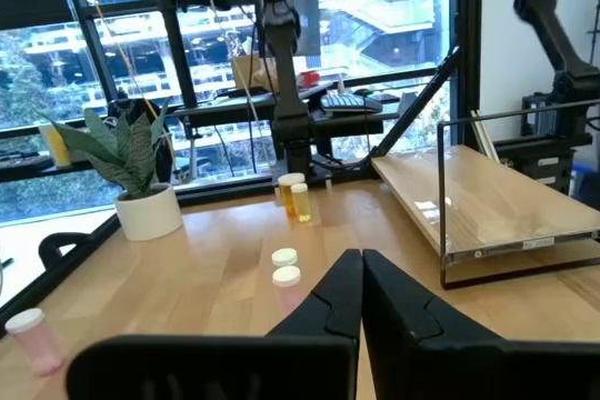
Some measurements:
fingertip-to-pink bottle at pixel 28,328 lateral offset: left: 283 millimetres
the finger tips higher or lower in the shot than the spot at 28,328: higher
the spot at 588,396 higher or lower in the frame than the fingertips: lower
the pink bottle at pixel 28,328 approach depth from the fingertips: 167 millimetres
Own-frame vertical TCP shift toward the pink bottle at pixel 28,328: down
